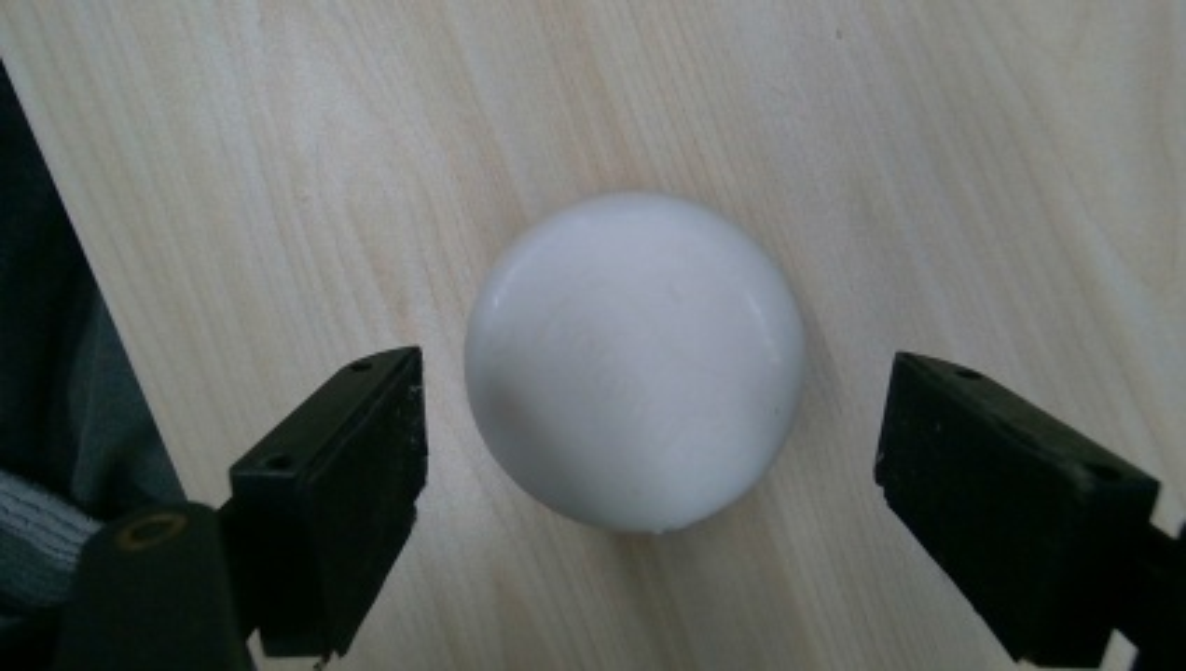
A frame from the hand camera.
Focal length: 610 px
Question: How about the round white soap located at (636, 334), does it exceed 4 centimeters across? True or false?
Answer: true

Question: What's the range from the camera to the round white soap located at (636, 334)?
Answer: roughly 11.3 centimeters

